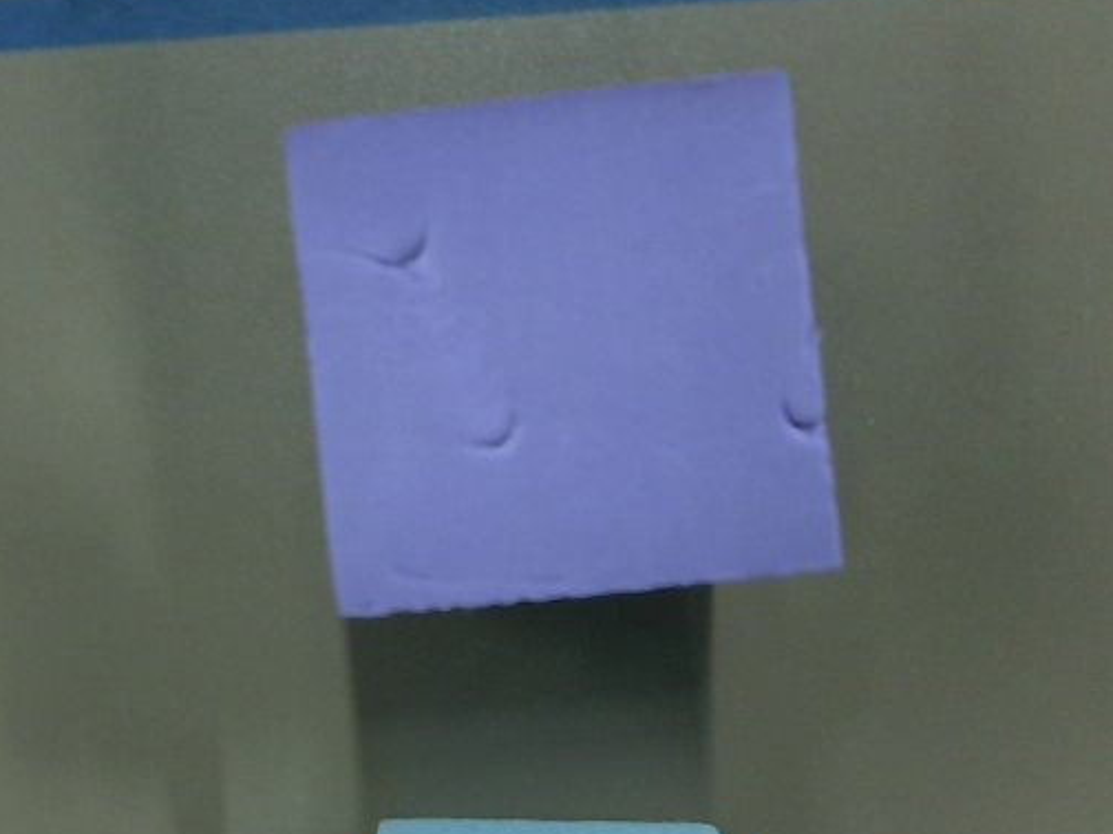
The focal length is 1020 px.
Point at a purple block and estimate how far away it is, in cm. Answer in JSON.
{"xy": [564, 336], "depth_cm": 13.9}
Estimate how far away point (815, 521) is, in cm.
13.7
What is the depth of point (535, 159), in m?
0.139
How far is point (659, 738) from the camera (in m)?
0.199
